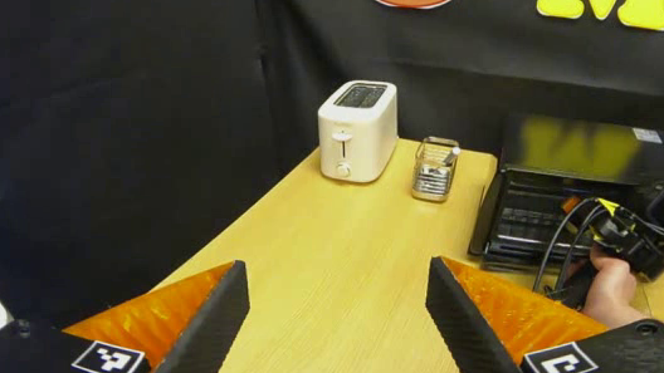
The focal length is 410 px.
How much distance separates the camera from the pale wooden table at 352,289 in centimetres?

That's 52 centimeters.

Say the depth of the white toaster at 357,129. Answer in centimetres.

Estimated at 66 centimeters.

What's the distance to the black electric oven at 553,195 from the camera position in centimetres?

Approximately 45 centimeters.

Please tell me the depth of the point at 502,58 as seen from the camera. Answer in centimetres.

Maybe 77 centimeters.

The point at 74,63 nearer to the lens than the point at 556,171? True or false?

false

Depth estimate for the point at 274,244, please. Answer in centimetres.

Maybe 59 centimeters.

